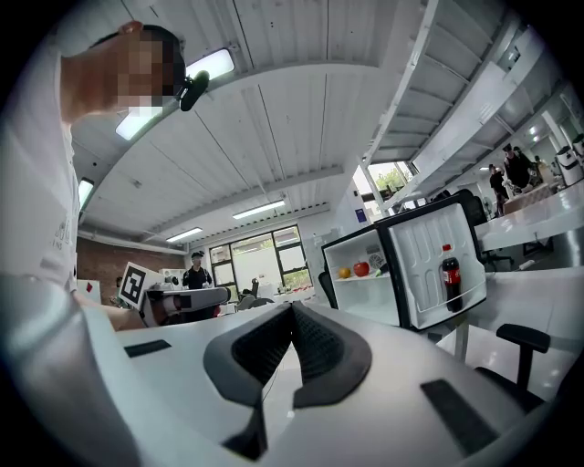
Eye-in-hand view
### From where this photo was taken, how far away is the spot at pixel x=380, y=188? Answer in a sentence.
I'd say 4.51 metres.

### What is the Euclidean distance between the spot at pixel x=283, y=224 and the spot at pixel x=360, y=284? Tell me briefly.
Straight line: 3.70 metres.

### Compute the norm of the vector from the spot at pixel x=237, y=275 to the spot at pixel x=301, y=269. Answer in a sentence.
That's roughly 2.11 metres.

### How distant is the spot at pixel x=380, y=188 from the spot at pixel x=336, y=252? Tell me briefly.
About 5.06 metres, straight-line.

### Guess how far the spot at pixel x=237, y=275 is from the lens. Tell me briefly.
4.27 metres from the camera.

